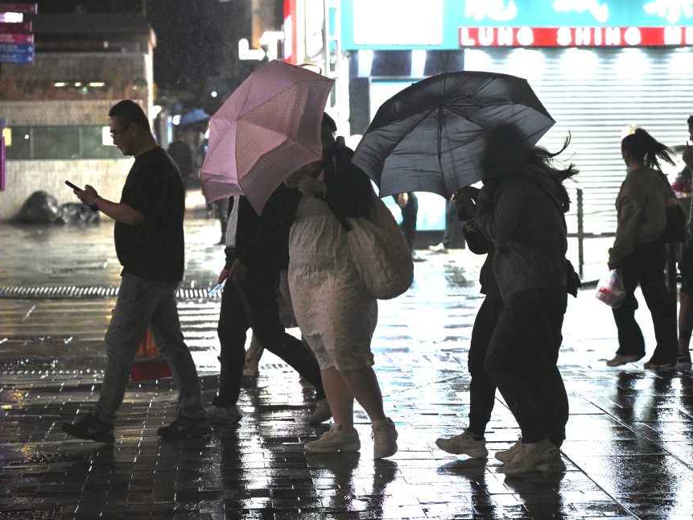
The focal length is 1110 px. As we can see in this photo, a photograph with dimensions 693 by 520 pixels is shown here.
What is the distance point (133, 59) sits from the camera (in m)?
36.9

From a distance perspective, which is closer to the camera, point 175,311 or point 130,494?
point 130,494

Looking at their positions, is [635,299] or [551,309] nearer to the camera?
[551,309]

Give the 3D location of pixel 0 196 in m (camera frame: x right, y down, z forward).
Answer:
(-10.61, -1.94, 34.12)

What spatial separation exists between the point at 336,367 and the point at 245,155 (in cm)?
129

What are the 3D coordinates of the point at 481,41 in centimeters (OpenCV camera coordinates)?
(250, -404, 2044)

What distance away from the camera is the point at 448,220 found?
2097 centimetres

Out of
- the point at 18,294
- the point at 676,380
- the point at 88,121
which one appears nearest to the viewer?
the point at 676,380

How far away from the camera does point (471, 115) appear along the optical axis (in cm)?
566

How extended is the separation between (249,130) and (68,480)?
6.92ft

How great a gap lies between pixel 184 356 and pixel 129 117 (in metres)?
1.51

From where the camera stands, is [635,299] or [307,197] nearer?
[307,197]

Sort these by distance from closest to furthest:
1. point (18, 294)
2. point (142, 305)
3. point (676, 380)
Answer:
1. point (142, 305)
2. point (676, 380)
3. point (18, 294)

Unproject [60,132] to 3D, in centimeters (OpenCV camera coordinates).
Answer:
(-897, -401, 3494)

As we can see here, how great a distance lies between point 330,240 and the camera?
6187 millimetres

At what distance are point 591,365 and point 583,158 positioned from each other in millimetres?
12309

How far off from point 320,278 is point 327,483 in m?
1.14

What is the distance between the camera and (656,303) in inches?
355

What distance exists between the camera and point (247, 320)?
730 cm

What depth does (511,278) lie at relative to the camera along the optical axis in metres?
5.81

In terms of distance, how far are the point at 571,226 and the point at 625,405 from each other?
13.2m

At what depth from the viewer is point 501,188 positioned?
5.77 m

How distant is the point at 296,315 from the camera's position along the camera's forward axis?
250 inches
